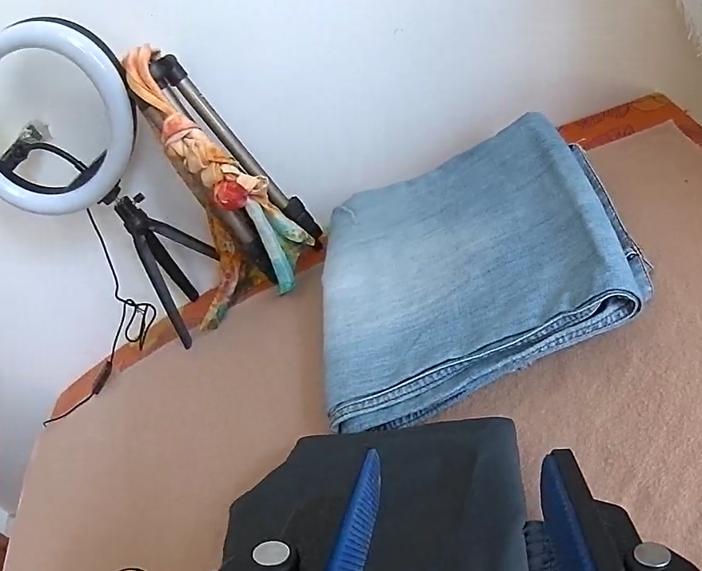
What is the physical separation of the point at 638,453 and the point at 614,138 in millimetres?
354

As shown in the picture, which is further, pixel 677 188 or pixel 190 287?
pixel 190 287

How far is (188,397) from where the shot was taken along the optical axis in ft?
1.80

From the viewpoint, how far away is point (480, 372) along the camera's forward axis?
0.31 m

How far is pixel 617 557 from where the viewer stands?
6.3 centimetres

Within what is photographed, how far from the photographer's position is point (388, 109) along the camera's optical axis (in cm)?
53.2

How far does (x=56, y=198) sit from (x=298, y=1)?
0.36 meters

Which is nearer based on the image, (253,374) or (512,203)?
(512,203)

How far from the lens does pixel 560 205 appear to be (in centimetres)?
34.6

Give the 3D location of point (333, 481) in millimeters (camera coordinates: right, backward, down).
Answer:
(-15, -313, 129)

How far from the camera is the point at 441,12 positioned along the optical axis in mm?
458

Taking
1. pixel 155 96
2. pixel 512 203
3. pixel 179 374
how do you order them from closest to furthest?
pixel 512 203, pixel 155 96, pixel 179 374

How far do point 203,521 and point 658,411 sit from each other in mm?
379

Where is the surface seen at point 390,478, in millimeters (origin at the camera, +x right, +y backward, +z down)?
(22, -294, 121)

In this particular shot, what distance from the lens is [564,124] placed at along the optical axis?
52.2 centimetres

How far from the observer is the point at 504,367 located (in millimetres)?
312

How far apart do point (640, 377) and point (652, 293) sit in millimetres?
66

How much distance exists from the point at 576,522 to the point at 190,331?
0.64 m

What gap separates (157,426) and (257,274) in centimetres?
23.1

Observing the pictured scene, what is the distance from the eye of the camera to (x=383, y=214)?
1.573ft

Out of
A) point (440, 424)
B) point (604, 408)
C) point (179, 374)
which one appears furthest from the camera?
point (179, 374)

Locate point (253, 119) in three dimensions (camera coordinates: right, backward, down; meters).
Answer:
(-0.119, -0.546, -0.191)
